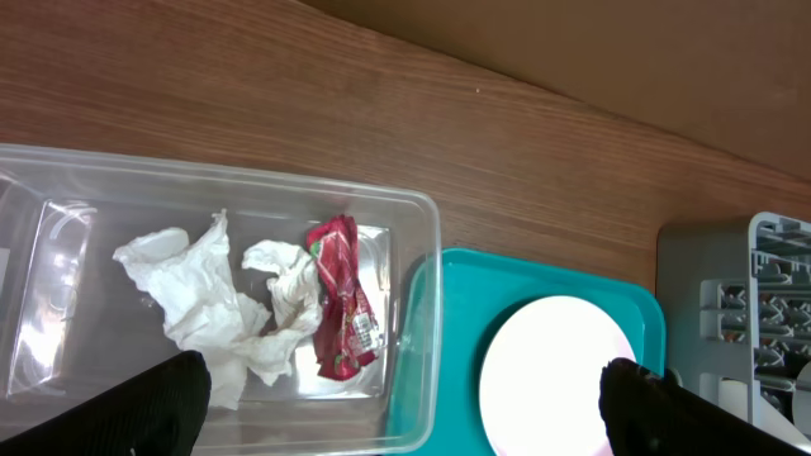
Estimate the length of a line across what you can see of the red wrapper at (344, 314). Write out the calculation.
Actual span ≈ 13.3 cm
Opposite edges: (337, 217), (349, 377)
Span in the image = √((349 − 337)² + (377 − 217)²) = 160 px
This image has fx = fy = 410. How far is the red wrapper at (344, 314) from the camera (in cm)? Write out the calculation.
Depth = focal length × actual span / span in the image = 410 × 13.3 / 160 = 34.1 cm
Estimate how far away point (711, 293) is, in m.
0.43
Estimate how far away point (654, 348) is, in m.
0.47
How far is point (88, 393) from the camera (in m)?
0.32
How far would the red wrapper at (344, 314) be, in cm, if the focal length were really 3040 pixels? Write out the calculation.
Depth = focal length × actual span / span in the image = 3040 × 13.3 / 160 = 252.7 cm
